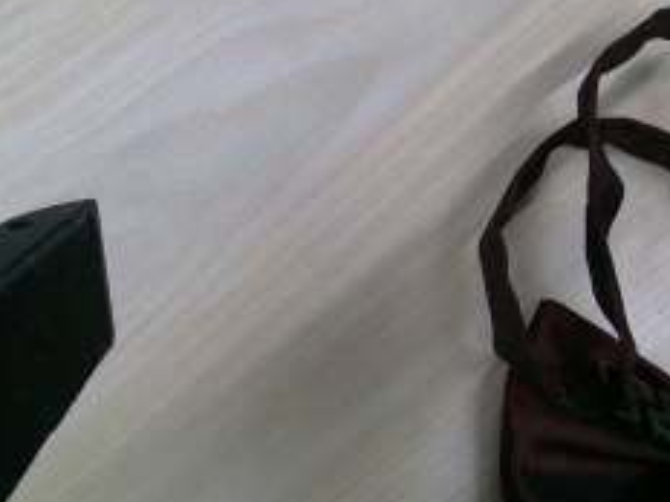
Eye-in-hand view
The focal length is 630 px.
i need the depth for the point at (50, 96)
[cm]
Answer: 16.4
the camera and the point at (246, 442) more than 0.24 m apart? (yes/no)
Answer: no
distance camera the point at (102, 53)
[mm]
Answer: 166
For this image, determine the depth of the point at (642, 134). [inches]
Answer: 6.3
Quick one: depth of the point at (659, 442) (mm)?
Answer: 143
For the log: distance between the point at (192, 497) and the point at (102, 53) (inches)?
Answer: 4.5
